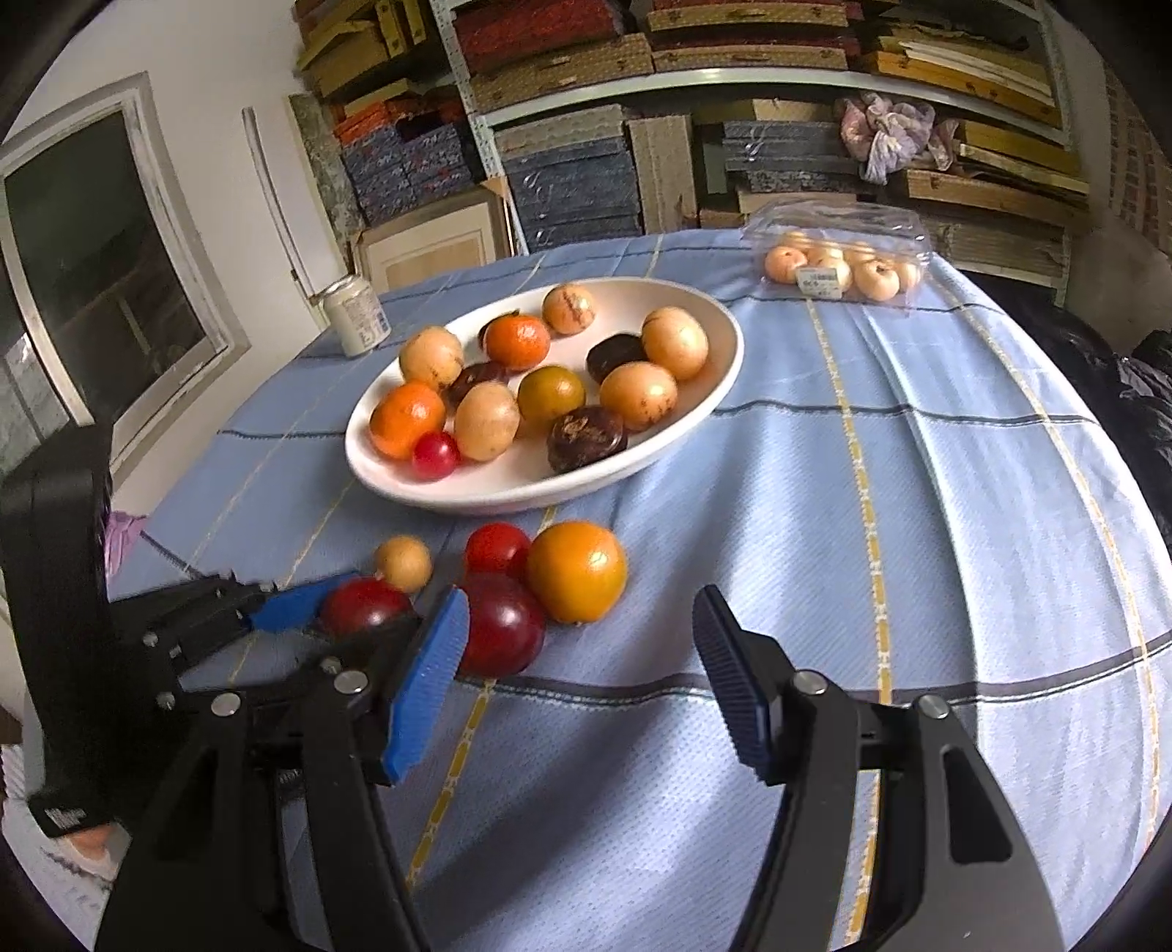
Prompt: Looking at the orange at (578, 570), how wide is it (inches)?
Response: 1.5 in

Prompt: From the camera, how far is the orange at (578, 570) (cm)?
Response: 15.6 cm

